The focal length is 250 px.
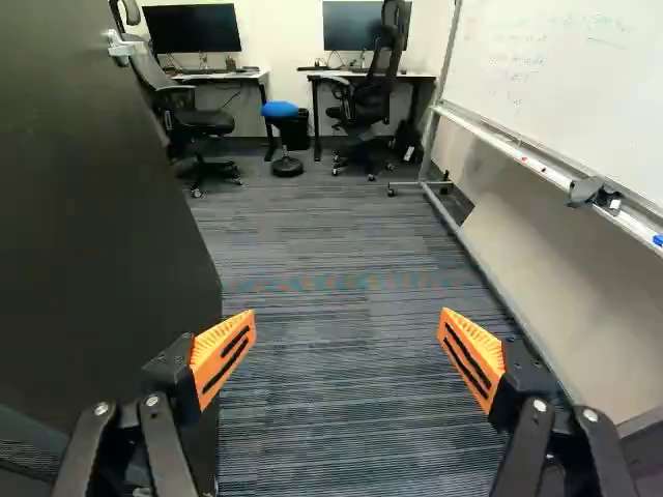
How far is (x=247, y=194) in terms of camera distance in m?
2.118

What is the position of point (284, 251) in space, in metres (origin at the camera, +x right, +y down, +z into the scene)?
(-0.354, -0.055, 1.558)

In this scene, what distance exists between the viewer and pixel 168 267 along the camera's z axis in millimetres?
752

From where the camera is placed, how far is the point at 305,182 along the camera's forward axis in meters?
2.310

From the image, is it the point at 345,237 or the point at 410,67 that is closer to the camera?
the point at 345,237

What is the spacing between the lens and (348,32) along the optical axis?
2269 mm

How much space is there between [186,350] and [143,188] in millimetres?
793

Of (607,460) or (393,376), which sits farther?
(393,376)

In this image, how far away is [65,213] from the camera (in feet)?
1.304

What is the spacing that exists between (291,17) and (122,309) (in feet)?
10.045

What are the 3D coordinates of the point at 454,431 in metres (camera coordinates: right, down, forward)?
(0.396, 0.597, 0.846)

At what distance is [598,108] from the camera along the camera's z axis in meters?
0.711

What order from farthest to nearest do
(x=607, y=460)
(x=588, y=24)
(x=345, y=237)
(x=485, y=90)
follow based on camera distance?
(x=345, y=237) → (x=485, y=90) → (x=588, y=24) → (x=607, y=460)

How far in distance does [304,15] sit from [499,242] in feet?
9.077

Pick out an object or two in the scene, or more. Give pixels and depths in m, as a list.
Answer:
- blue stool [279, 109]: 2.029 m

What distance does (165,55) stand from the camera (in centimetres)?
244.0

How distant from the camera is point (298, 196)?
2.104m

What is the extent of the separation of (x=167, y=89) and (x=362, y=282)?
1801 millimetres
